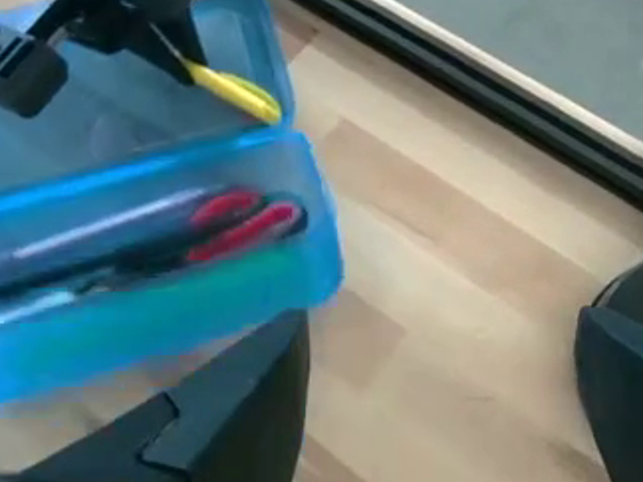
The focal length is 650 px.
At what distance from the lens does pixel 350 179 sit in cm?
39.0

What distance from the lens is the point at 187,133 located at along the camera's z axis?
1.352 ft

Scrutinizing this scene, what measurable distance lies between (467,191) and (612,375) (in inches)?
11.72

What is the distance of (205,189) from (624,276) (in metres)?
0.240

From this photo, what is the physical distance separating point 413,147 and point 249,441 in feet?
1.105

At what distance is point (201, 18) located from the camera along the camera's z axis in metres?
0.444

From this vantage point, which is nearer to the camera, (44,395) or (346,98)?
(44,395)

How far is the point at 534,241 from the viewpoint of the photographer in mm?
363

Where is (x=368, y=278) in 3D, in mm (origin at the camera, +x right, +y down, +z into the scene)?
(27, 21, 364)

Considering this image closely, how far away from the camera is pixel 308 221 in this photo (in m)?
0.369

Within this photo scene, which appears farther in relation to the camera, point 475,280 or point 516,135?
point 516,135

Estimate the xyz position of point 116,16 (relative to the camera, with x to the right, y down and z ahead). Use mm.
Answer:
(-101, -112, 334)

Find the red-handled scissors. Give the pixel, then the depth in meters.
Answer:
(237, 225), 0.372 meters

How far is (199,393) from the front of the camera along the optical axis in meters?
0.076

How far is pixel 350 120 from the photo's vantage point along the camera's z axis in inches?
15.99

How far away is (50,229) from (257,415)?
0.344 m

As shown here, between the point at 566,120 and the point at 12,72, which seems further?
the point at 566,120

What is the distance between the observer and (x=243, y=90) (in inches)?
15.11
